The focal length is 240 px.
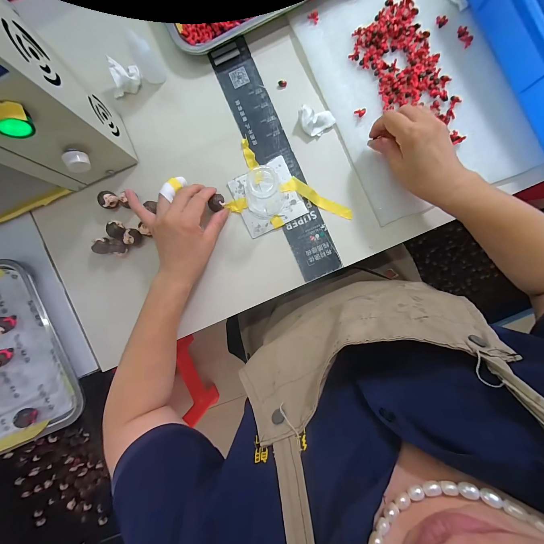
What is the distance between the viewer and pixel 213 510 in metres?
0.172

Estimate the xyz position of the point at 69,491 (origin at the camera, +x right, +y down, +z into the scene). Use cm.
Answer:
(-56.8, 61.3, 68.0)

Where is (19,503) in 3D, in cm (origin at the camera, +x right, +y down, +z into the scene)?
(-70.0, 64.3, 67.5)

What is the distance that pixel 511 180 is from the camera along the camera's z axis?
1.108 feet

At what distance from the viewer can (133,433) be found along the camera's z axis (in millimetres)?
286

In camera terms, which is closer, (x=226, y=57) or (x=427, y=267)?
(x=226, y=57)

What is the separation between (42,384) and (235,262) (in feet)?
1.141

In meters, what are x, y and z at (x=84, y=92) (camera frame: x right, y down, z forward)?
(-0.223, -0.213, 0.288)

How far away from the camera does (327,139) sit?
35.4 cm

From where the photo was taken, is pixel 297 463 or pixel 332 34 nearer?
pixel 297 463

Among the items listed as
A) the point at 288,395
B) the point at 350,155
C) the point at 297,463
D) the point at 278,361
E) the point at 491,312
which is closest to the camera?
the point at 297,463

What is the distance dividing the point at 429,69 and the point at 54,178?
538 millimetres

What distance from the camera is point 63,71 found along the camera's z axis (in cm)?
26.2

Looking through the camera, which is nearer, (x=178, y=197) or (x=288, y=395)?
(x=288, y=395)

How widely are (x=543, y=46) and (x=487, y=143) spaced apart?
102mm

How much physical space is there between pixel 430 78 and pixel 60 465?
3.878 feet

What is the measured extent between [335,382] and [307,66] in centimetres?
41.8

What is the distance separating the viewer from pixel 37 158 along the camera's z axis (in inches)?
11.24

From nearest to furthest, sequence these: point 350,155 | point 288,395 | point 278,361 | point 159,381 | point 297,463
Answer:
point 297,463, point 288,395, point 278,361, point 159,381, point 350,155

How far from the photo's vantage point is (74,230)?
1.246 feet

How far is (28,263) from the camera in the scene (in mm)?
368

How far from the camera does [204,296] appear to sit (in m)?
0.360

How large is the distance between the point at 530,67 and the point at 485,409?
413mm
